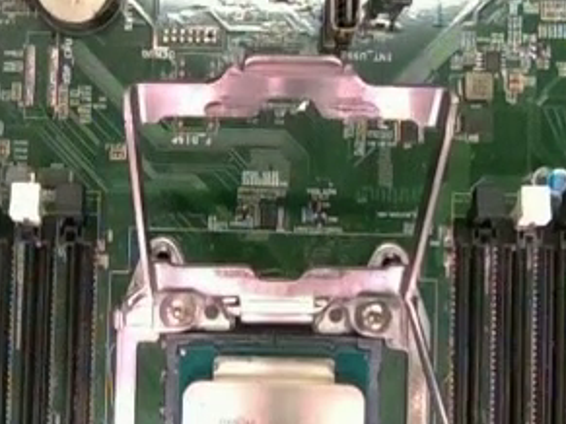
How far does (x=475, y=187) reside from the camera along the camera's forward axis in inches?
6.98

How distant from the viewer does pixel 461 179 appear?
0.634 feet

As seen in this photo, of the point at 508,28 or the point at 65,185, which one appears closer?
the point at 65,185

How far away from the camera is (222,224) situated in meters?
0.189

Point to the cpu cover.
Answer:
(286, 96)

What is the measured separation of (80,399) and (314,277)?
6.3cm

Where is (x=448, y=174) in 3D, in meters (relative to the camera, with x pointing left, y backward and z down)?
(-0.040, -0.191, -0.009)

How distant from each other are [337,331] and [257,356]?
20 millimetres

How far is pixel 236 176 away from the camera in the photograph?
190 millimetres

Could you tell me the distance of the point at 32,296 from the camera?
0.183 m

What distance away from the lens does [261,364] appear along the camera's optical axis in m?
0.182

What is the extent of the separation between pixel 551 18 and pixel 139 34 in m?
0.103

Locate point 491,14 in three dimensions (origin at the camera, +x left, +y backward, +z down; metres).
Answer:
(-0.052, -0.195, -0.049)

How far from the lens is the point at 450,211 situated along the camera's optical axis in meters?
0.191

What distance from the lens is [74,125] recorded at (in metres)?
0.188
